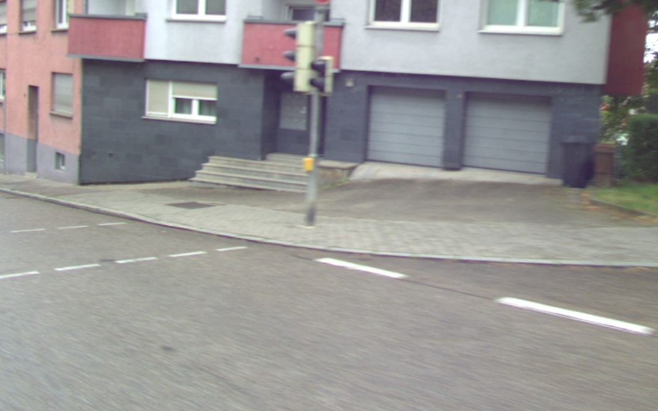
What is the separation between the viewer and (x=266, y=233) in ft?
33.6

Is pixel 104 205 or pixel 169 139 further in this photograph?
pixel 169 139

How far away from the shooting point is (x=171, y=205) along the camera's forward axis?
47.1ft

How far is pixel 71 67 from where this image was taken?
2052cm

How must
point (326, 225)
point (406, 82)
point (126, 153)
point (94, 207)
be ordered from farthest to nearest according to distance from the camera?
point (126, 153) > point (406, 82) > point (94, 207) > point (326, 225)

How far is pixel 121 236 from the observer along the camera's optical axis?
1039cm

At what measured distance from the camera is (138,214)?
1284cm

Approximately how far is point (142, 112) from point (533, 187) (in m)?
11.5

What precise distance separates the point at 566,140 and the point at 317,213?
619cm

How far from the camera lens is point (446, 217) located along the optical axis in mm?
10830

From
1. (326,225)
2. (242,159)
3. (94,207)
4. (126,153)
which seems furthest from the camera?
(126,153)

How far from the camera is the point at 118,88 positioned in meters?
19.0

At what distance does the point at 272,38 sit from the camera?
53.6 feet

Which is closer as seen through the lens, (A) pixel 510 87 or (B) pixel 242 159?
(A) pixel 510 87

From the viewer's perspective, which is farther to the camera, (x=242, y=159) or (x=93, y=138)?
(x=93, y=138)

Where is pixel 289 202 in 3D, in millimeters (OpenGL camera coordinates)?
(-840, 76, -13808)

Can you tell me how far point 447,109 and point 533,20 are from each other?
2.96 metres

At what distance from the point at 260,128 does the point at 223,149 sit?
129 cm

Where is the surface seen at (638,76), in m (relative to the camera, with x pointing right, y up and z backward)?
(7.73, 3.09, -14.61)

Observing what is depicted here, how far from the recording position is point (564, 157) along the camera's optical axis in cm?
1324

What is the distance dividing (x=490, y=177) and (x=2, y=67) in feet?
71.7

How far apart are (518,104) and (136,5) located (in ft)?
36.8

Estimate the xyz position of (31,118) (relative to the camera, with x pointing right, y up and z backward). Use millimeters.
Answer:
(-11166, 3257, -24502)
